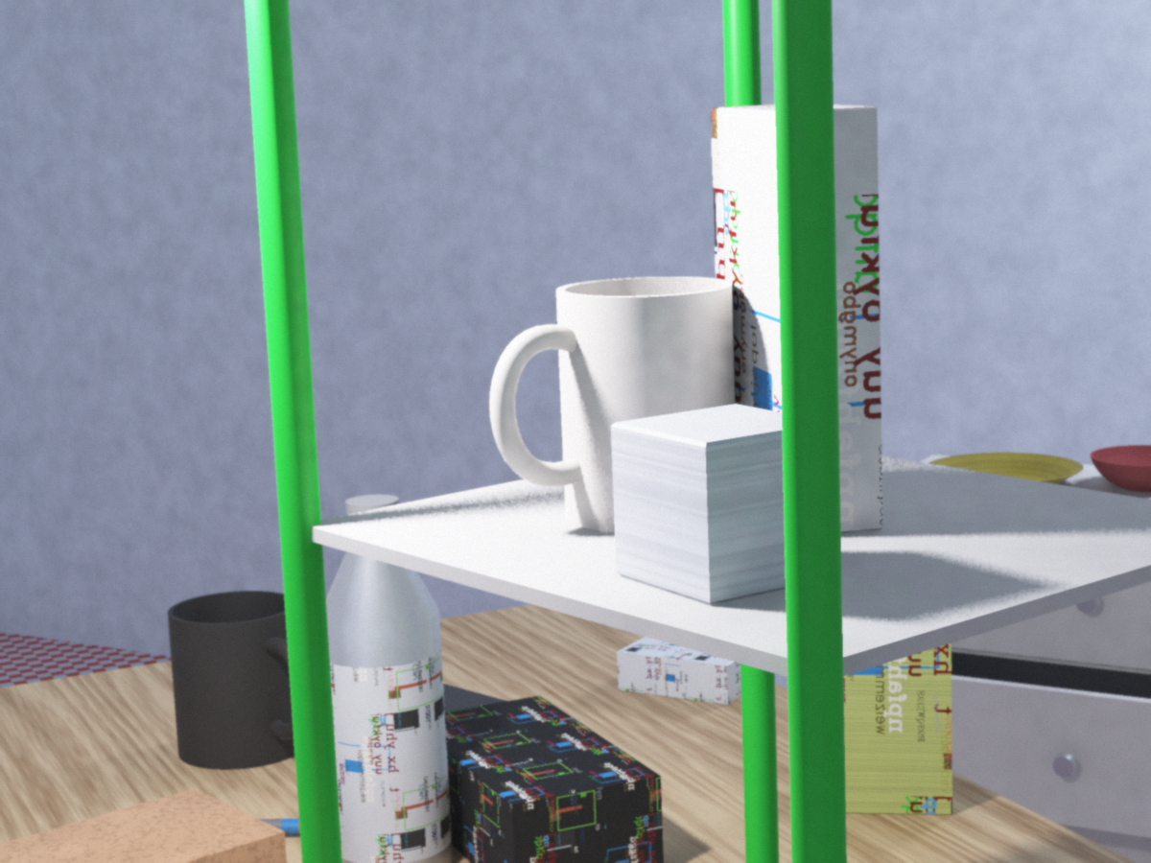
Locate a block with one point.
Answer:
[701, 502]

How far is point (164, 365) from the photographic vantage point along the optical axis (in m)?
4.97

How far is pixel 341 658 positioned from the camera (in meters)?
1.17

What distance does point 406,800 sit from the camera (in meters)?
1.18

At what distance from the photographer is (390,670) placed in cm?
116.8

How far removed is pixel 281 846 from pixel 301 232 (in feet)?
1.37

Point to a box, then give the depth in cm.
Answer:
[677, 672], 151.6 cm

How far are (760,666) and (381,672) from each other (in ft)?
1.72

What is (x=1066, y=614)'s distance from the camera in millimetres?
2446

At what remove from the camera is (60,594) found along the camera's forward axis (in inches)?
207.83

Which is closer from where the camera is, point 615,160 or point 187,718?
point 187,718

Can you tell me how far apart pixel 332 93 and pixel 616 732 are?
3.33m

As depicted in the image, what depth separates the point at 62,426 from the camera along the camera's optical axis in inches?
203.72

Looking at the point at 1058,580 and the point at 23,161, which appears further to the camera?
the point at 23,161

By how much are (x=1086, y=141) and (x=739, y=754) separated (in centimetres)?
261.3

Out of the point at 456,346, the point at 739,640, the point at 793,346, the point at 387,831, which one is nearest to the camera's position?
the point at 793,346

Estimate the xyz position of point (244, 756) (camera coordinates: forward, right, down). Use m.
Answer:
(1.403, -0.222, 0.218)

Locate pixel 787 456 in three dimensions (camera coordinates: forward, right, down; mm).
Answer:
(637, 65, 8)

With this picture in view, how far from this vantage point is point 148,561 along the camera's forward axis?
16.758 feet
